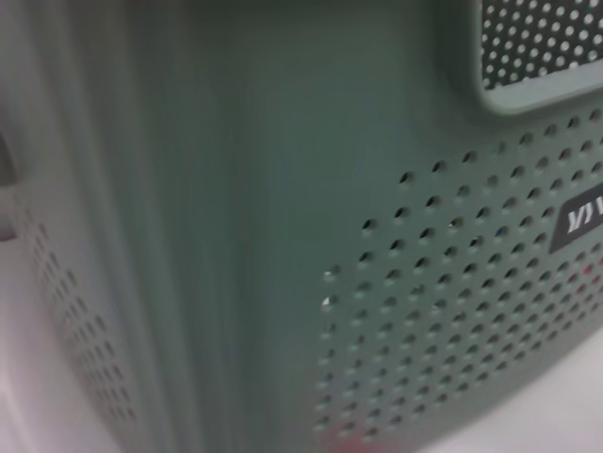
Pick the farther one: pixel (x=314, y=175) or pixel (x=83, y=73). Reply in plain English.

When pixel (x=314, y=175) and pixel (x=83, y=73) are compared by camera distance, the farther is pixel (x=314, y=175).

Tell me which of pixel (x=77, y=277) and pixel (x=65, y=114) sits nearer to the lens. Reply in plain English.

Of pixel (x=77, y=277) and pixel (x=65, y=114), the one in front from the camera's view is pixel (x=65, y=114).

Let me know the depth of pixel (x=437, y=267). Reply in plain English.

Relative to the camera, pixel (x=437, y=267) sits at a depth of 16.7 centimeters.

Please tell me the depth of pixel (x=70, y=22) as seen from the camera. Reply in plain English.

Pixel (x=70, y=22) lies at roughly 9.6 centimeters from the camera.

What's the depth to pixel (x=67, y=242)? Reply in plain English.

The camera is separated from pixel (x=67, y=242) by 14.6 centimeters.

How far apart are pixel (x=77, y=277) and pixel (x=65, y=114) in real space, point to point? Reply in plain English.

The estimated distance from pixel (x=65, y=114) to pixel (x=77, y=277) is 5.9 centimeters.

